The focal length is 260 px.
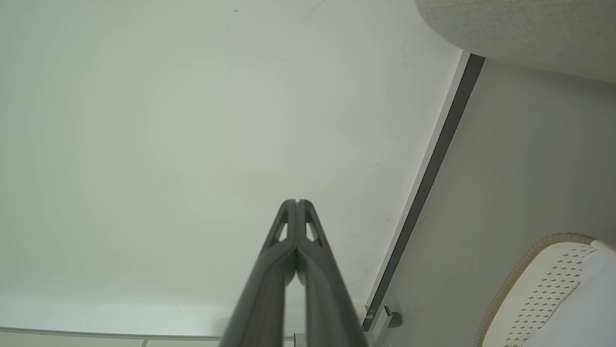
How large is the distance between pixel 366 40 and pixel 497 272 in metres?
0.589

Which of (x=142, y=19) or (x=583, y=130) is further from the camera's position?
(x=142, y=19)

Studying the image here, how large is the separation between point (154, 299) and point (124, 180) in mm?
551

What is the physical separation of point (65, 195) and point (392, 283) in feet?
3.751

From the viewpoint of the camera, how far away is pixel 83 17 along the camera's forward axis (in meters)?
0.521

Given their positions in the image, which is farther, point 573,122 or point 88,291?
point 88,291

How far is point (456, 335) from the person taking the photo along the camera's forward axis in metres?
0.648

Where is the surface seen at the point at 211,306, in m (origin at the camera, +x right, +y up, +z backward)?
(-0.398, -0.546, -1.013)

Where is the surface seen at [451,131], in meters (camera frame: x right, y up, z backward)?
(0.392, 0.116, -0.722)

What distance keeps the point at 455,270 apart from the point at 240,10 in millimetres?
815

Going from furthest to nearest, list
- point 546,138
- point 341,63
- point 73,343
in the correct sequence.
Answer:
point 73,343 → point 341,63 → point 546,138

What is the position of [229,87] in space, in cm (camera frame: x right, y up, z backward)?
(-18.8, 20.4, -62.1)

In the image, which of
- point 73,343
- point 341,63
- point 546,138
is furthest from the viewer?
point 73,343

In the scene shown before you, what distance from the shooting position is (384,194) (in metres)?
0.812

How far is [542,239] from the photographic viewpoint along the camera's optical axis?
33.1 cm

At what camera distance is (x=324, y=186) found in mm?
778

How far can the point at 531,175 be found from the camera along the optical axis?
1.651 feet

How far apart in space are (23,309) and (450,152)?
5.655 ft

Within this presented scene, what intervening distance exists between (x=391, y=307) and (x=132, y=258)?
3.211 feet

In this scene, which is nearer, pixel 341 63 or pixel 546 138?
pixel 546 138

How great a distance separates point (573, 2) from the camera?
0.165 m

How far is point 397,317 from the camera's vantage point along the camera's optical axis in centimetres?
91.4

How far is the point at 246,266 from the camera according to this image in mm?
917
